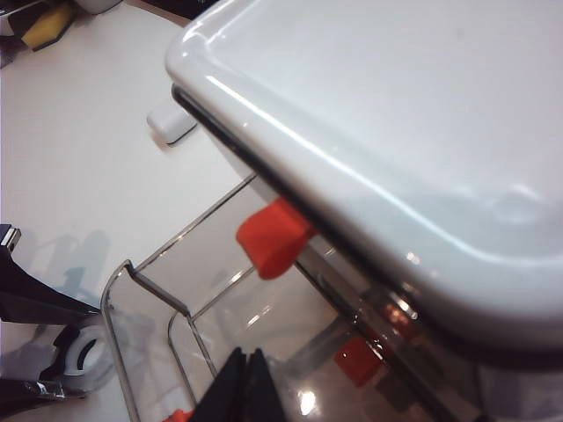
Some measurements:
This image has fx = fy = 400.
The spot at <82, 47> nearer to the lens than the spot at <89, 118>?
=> No.
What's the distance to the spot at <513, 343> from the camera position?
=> The depth of the spot at <513, 343> is 47 millimeters.
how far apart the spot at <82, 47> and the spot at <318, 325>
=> Taking depth into account, the spot at <82, 47> and the spot at <318, 325> are 673 millimeters apart.
